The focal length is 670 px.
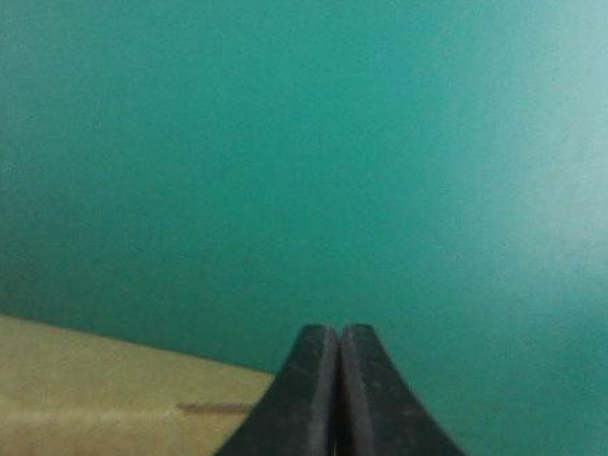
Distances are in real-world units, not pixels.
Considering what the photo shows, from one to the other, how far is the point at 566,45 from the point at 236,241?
148 millimetres

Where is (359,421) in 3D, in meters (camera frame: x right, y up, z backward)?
(0.007, -0.025, -0.088)

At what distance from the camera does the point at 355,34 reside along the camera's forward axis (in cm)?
26.4

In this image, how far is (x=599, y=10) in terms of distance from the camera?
0.219 m

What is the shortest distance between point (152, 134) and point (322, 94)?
86 millimetres

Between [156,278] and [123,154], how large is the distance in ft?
0.200

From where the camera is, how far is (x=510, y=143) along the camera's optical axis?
232 mm

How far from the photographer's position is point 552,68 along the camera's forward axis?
0.226 meters

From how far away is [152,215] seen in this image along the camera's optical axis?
30.6 centimetres

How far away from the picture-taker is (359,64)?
263 millimetres

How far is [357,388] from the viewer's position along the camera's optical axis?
0.312 ft

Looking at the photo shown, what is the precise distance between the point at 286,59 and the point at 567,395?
166mm

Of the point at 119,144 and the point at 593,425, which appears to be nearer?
the point at 593,425

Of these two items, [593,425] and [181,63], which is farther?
[181,63]

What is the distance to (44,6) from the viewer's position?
35.1cm

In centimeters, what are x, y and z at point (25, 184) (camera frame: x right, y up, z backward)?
(-14.0, 2.2, -34.6)

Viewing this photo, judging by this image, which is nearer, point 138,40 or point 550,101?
point 550,101

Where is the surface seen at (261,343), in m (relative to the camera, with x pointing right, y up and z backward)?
(-0.017, -0.047, -0.277)

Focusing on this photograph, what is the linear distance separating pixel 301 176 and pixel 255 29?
6.8 cm

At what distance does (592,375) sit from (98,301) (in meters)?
0.215

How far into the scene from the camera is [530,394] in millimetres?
223
